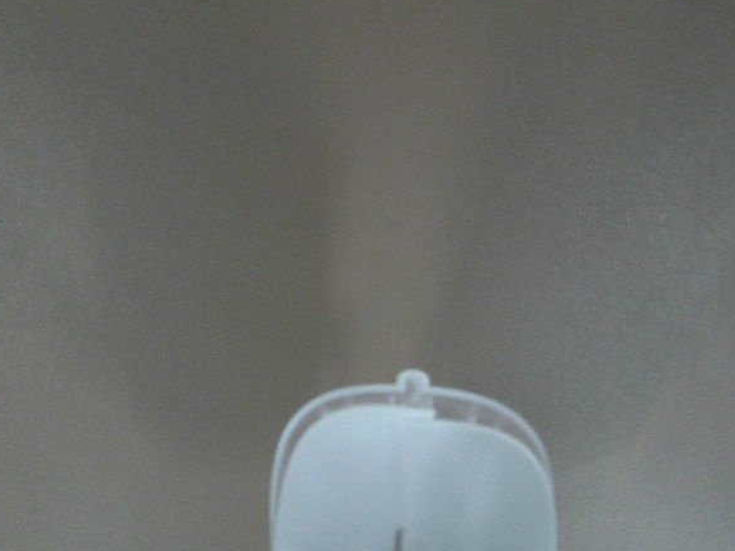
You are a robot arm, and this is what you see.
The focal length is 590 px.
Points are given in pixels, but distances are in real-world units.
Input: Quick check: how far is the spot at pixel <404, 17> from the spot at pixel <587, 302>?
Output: About 10.2 cm.
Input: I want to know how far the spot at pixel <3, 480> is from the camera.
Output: About 20.9 cm.
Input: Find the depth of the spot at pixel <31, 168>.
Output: About 15.8 cm.
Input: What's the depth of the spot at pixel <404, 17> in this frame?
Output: About 14.5 cm.
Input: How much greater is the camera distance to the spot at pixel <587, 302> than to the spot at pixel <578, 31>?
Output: About 3.9 cm.
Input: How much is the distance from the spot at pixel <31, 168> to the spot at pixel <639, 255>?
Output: About 17.7 cm.
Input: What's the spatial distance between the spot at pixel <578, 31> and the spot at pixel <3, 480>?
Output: About 23.7 cm.
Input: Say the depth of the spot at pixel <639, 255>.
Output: About 18.1 cm.
